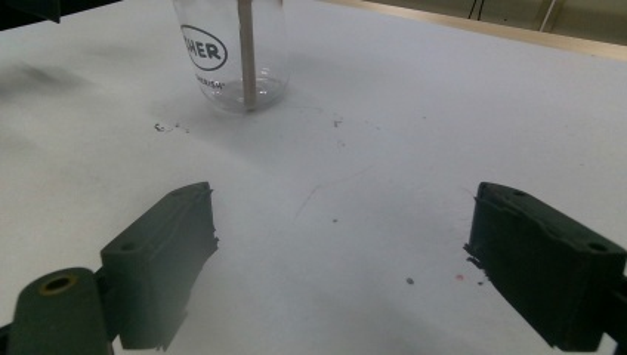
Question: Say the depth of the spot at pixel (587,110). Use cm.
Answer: About 22.9 centimeters

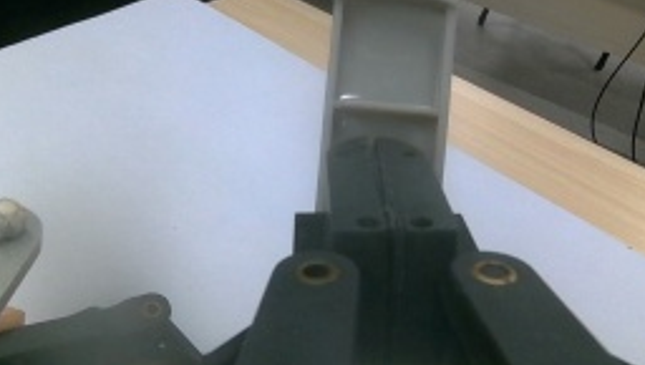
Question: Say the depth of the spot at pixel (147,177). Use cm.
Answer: About 30.0 centimeters

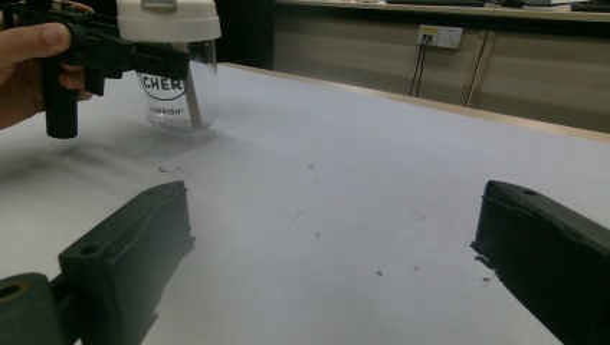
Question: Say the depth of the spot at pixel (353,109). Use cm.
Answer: About 40.3 centimeters

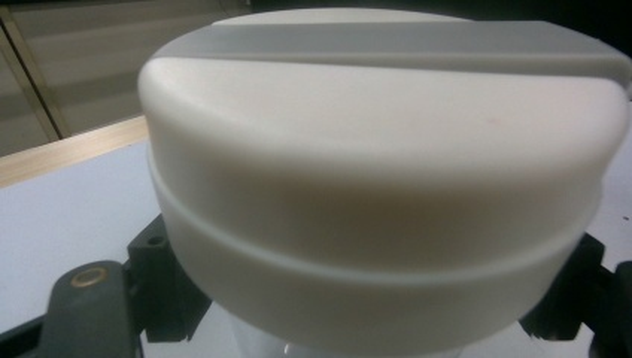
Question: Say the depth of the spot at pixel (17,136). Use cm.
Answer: About 106.3 centimeters

